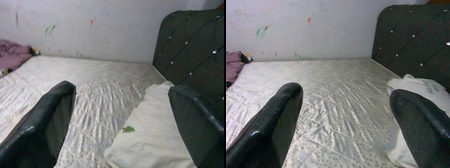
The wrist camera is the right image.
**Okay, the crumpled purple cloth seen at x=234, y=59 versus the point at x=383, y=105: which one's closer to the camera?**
the point at x=383, y=105

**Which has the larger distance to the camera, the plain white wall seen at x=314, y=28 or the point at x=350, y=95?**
the plain white wall seen at x=314, y=28

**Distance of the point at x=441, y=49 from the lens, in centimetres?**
89.7cm

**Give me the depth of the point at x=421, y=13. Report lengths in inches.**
41.1in

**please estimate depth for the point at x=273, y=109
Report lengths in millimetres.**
68mm

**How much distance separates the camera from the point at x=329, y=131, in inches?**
25.8in

